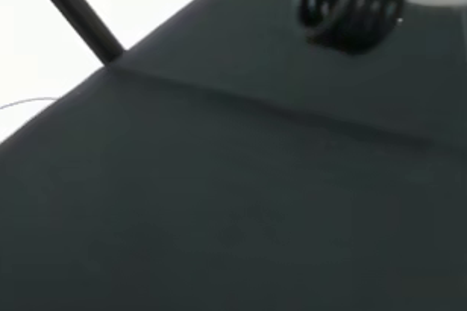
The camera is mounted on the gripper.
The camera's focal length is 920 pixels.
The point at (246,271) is 0.000 m above the table.
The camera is 0.302 m above the table.
